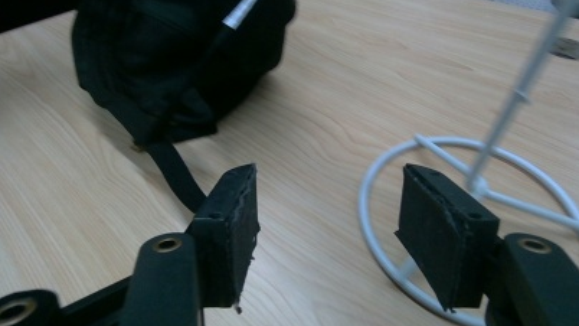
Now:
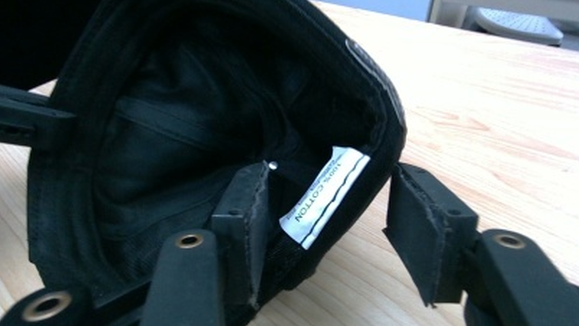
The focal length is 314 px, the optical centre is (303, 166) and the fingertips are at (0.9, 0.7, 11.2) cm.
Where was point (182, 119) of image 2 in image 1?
[181, 13]
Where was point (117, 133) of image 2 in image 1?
[132, 22]
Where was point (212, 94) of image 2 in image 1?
[199, 0]
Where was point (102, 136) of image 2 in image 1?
[121, 22]
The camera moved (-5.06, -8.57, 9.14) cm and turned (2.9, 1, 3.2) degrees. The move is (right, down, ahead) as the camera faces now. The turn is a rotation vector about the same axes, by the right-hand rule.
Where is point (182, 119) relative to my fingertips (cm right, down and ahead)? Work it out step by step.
Same point in image 1: (181, 13)
Lens distortion: small
Corrected for the turn = (181, 13) rotated by (-2.9, -1, -3.2) degrees = (170, 38)
Disparity in y = 38 - 119 = -81 px
Pixels from centre = 38 - 166 = -128 px
Depth = (focal length * move down - pixels from centre * move ahead) / disparity = (314 * (-8.57) - (-128) * 9.14) / (-81) = (-2690.98 - (-1169.92)) / (-81) = -1521.06 / (-81) = 18.8 cm
Right of the camera = (x - centre x) * depth / focal length = (182 - 303) * 18.8 / 314 = -7.2 cm
Down from the camera = (y - centre y) * depth / focal length = (119 - 166) * 18.8 / 314 = -2.8 cm
Offset = (right, down, depth) - fingertips = (-7.2, -2.8, 18.8) - (0.9, 0.7, 11.2) = (-8.1, -3.5, 7.6) cm
Between the fingers? no
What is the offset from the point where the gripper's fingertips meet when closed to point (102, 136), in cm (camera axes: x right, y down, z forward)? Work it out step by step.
Same point in image 1: (121, 22)
Lens distortion: small
Corrected for the turn = (121, 22) rotated by (-2.9, -1, -3.2) degrees = (110, 50)
Disparity in y = 50 - 136 = -86 px
Pixels from centre = 50 - 166 = -116 px
Depth = (focal length * move down - pixels from centre * move ahead) / disparity = (314 * (-8.57) - (-116) * 9.14) / (-86) = (-2690.98 - (-1060.24)) / (-86) = -1630.74 / (-86) = 19.0 cm
Right of the camera = (x - centre x) * depth / focal length = (102 - 303) * 19.0 / 314 = -12.2 cm
Down from the camera = (y - centre y) * depth / focal length = (136 - 166) * 19.0 / 314 = -1.8 cm
Offset = (right, down, depth) - fingertips = (-12.2, -1.8, 19.0) - (0.9, 0.7, 11.2) = (-13.1, -2.5, 7.8) cm
Between the fingers? no
